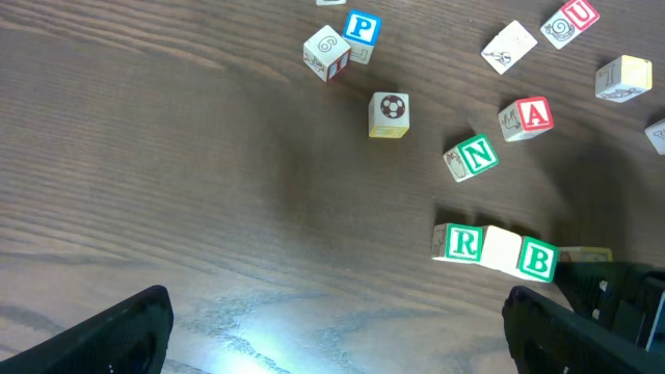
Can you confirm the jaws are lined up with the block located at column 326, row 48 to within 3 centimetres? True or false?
False
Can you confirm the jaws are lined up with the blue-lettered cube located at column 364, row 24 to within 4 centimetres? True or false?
False
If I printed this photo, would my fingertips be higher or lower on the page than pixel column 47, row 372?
Higher
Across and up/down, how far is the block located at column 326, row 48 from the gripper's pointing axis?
0.7 centimetres left, 5.2 centimetres up
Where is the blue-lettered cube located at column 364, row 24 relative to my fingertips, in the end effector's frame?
2.6 centimetres right, 7.1 centimetres up, 25.9 centimetres forward
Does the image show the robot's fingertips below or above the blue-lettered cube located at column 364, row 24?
Below
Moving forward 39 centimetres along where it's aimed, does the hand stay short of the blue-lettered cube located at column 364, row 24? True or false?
False
